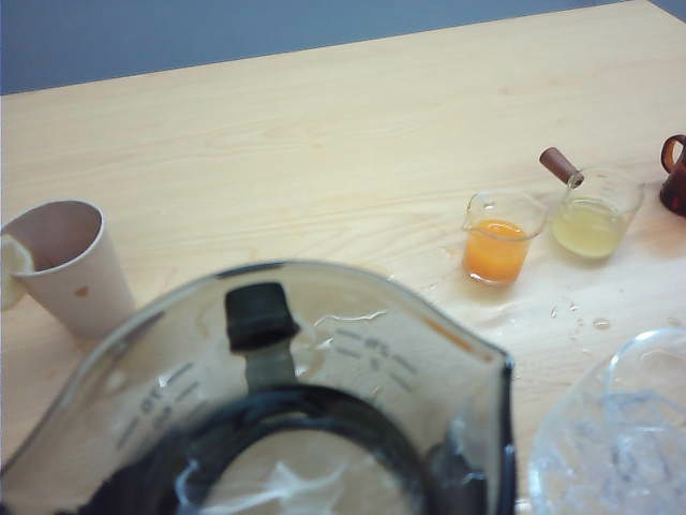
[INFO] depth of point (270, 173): 524 millimeters
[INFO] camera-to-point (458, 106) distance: 600 millimeters
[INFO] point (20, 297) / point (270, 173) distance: 267 millimeters
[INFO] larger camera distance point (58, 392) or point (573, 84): point (573, 84)
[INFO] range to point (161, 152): 553 millimeters
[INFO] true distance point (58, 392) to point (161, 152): 291 millimeters
